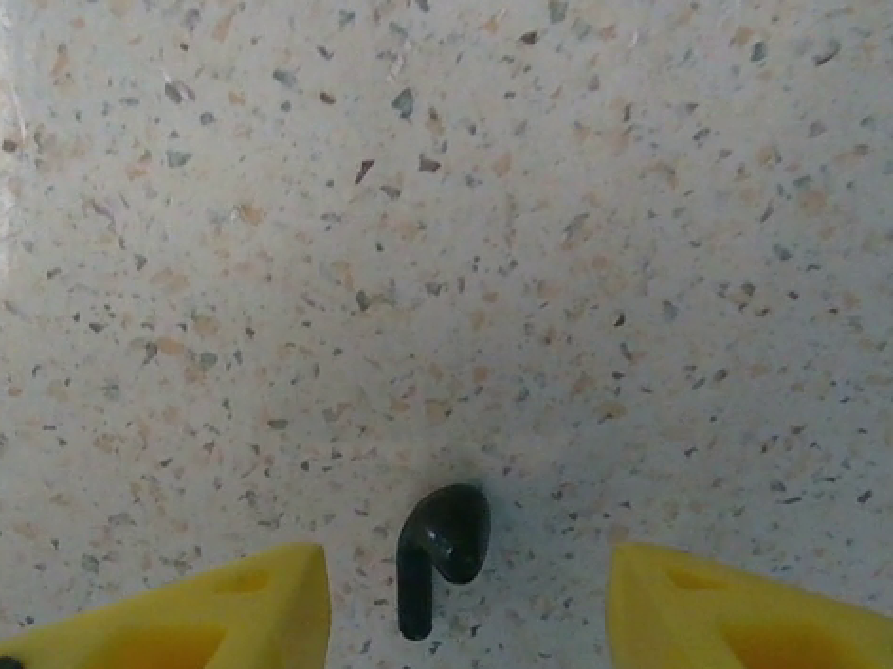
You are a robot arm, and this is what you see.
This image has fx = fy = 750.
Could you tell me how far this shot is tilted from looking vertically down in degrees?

17°

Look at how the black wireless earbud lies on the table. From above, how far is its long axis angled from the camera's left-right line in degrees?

65°

